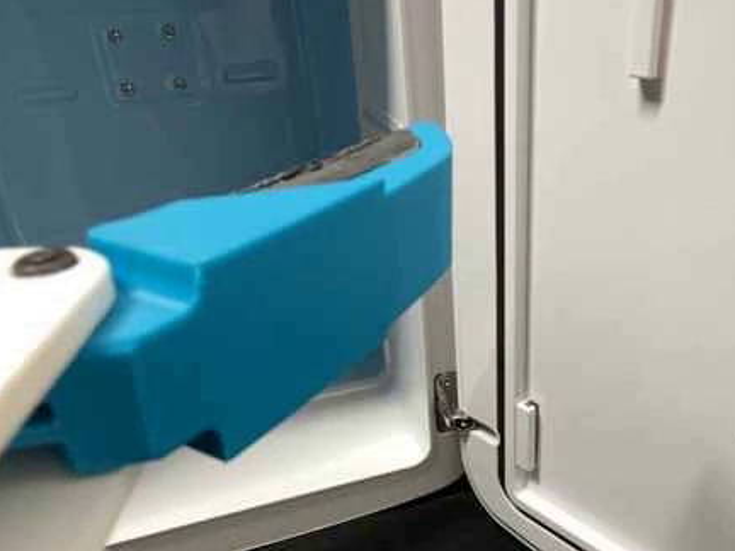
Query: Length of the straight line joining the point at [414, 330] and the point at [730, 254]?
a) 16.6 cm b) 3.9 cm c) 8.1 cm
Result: a
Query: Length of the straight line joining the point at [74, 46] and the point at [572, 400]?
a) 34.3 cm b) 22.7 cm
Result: a
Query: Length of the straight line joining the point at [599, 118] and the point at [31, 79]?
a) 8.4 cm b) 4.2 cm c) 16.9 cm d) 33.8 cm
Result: d
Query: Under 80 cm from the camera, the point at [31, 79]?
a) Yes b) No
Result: a
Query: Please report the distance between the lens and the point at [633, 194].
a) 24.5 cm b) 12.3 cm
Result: a
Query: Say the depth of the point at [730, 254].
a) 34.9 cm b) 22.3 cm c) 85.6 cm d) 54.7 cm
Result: b
